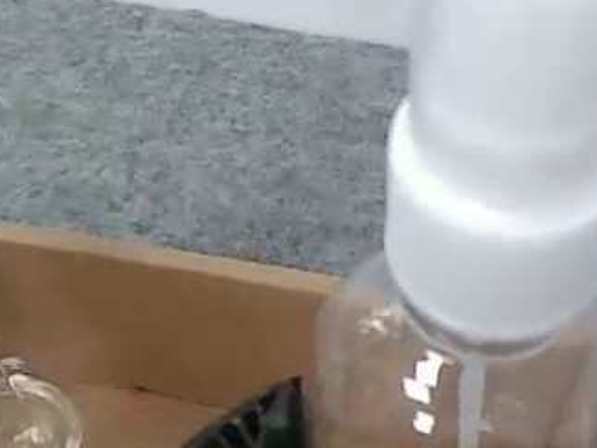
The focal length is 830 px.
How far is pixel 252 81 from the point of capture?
281mm

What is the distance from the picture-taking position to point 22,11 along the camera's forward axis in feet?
1.083

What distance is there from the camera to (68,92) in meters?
0.297

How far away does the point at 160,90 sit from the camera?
0.946 ft

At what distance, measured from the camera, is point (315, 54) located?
0.283 metres

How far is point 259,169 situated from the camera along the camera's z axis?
256mm

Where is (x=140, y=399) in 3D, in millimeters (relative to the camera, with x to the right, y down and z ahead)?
(-38, 43, 208)

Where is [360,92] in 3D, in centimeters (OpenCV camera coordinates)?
(2.0, -4.2, 26.7)

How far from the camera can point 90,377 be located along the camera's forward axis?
211 millimetres

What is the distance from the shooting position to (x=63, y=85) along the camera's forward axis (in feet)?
0.983

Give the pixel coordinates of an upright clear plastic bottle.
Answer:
(458,410)
